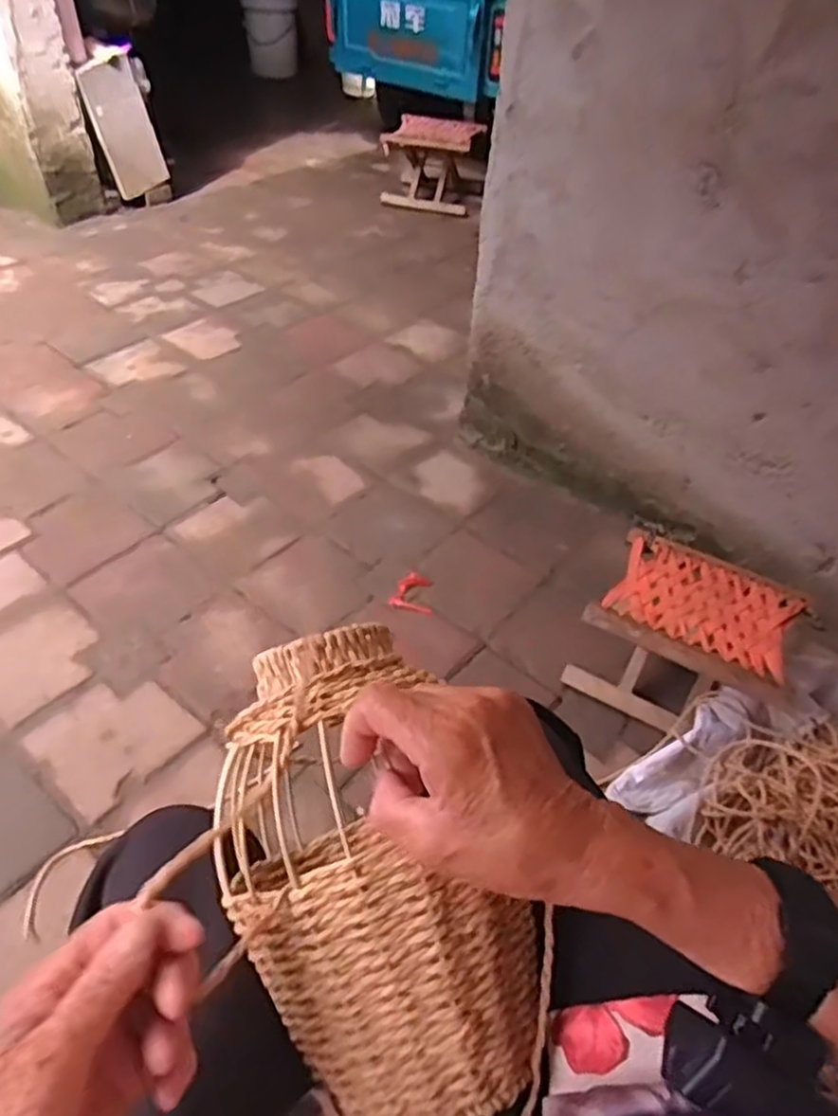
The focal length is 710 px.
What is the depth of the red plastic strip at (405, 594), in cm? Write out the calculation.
Endpoints: (388, 604), (432, 581)
True span ≈ 8.6 cm
Apparent span = √((432 - 388)² + (604 - 581)²) = 50 px
Distance from the camera = focal length × true span / apparent span = 710 × 8.6 / 50 = 122.1 cm
